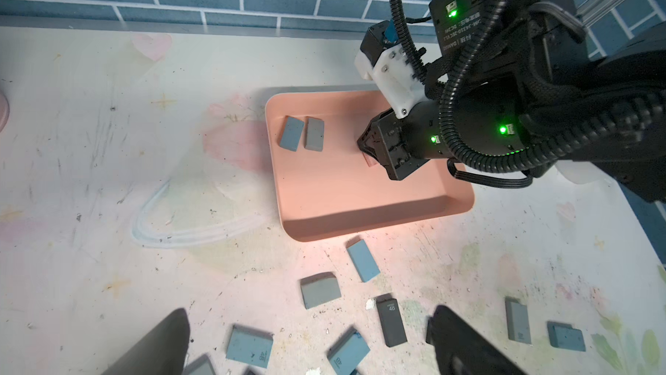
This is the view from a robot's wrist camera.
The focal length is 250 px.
is the grey-blue eraser at (363, 260) too far away for the fingertips if they can only reach 53 cm? Answer yes or no.
no
State whether the gripper appears to the left or right of the blue-grey eraser at (250, 345) in the photo.
right
Does a 4.3 cm forward stroke of the gripper carry the fingertips past the blue-grey eraser at (250, 345)? Answer yes or no.
no
which vertical way in the frame should the gripper move to stay clear of the blue-grey eraser at (250, 345)?
up
